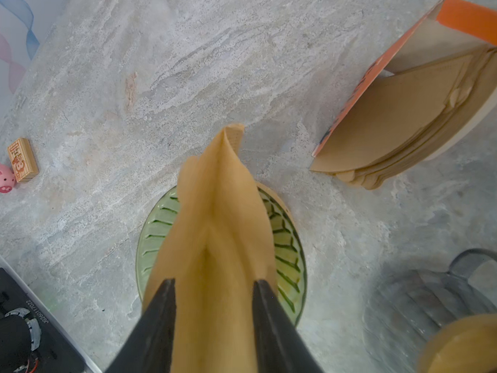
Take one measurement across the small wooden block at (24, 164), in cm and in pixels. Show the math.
Actual size ≈ 6.3 cm
Edges: (16, 140), (29, 180)
Size in the image = √((29 − 16)² + (180 − 140)²) = 42 px
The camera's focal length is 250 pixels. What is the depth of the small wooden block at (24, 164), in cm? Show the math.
Depth = focal length × actual size / size in the image = 250 × 6.3 / 42 = 37.5 cm
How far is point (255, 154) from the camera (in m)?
0.298
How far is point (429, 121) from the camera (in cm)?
18.2
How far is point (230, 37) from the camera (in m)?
0.327
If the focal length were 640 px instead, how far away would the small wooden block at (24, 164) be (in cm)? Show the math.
Depth = focal length × actual size / size in the image = 640 × 6.3 / 42 = 96.0 cm
